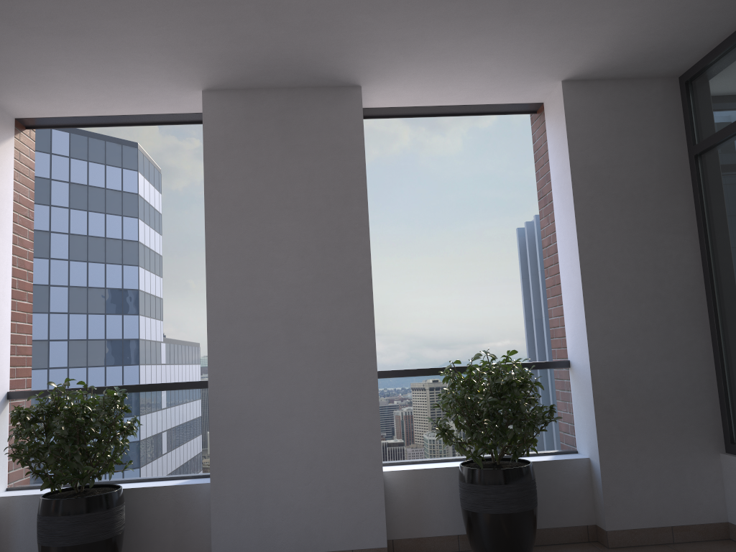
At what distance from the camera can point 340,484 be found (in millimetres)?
3711

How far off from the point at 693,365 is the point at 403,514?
2.00 meters

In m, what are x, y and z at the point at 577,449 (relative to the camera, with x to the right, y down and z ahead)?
(1.37, 1.13, 4.15)

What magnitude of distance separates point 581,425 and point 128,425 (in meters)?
2.75

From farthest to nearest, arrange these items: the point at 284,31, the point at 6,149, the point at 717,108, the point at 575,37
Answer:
1. the point at 6,149
2. the point at 717,108
3. the point at 575,37
4. the point at 284,31

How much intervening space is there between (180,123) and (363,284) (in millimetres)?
1808

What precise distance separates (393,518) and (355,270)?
1.51 meters

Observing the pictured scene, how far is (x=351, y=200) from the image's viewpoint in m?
3.94

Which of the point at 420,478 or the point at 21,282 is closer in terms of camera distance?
the point at 420,478

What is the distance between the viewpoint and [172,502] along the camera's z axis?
3788mm

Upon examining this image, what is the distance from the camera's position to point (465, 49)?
3.64 metres

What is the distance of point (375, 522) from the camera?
145 inches

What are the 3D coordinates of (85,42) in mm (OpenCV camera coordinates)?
(-1478, -1223, 3331)

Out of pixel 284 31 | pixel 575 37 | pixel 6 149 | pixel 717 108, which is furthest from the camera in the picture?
pixel 6 149

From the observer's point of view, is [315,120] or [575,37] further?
[315,120]

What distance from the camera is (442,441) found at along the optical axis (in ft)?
13.5

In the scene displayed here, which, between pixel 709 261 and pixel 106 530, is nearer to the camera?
pixel 106 530

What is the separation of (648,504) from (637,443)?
0.36 m

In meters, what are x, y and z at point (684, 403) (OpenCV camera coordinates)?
(1.93, 0.78, 3.89)

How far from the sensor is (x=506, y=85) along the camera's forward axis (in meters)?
4.16

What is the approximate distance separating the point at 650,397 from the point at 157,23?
11.5 feet

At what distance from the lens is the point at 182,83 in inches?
153

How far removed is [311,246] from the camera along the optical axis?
12.8ft
